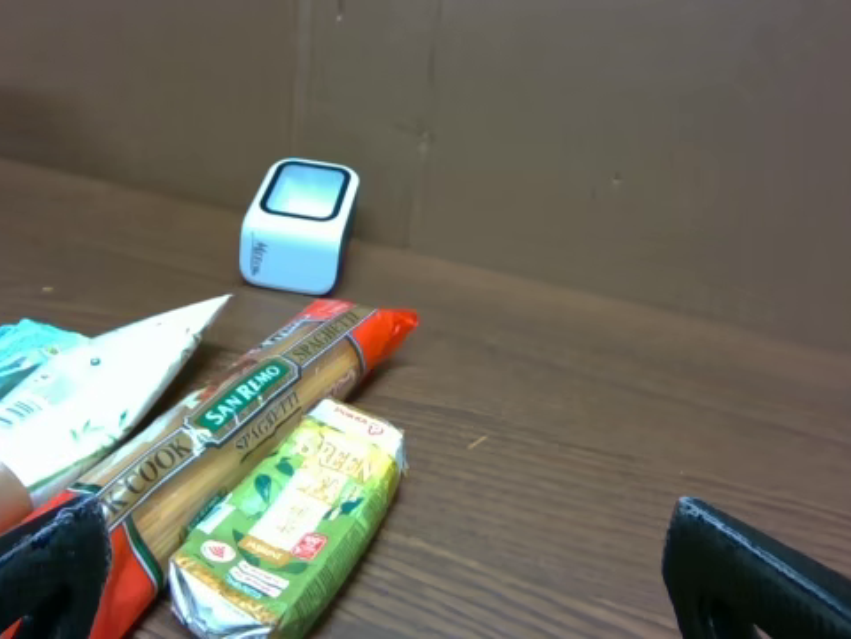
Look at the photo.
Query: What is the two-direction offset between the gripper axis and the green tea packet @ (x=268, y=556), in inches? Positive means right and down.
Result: [-2.0, 4.9]
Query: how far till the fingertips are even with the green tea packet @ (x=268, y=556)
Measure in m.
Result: 0.110
